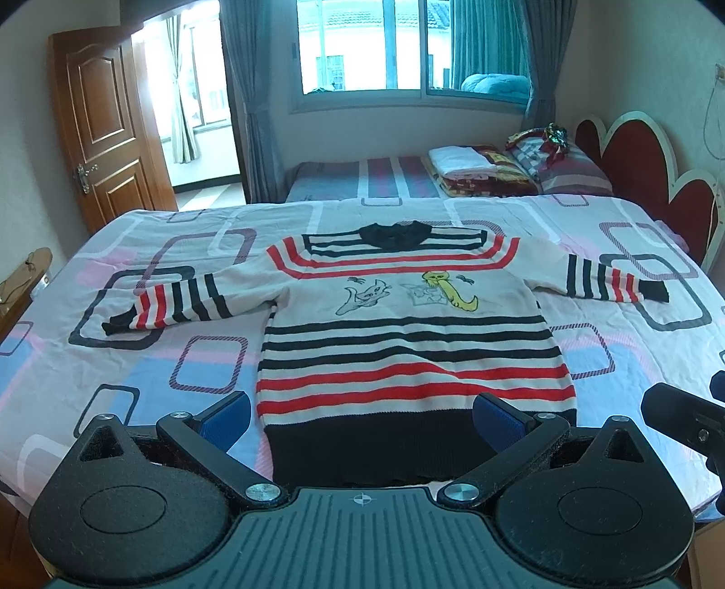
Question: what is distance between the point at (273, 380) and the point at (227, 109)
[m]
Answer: 3.795m

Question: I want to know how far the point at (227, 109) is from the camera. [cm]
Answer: 302.0cm

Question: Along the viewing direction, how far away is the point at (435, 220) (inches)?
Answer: 31.7in

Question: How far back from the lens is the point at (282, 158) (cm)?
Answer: 206.7cm

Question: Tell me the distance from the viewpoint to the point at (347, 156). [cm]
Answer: 211.0cm

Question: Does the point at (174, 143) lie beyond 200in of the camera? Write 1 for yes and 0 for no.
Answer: 0

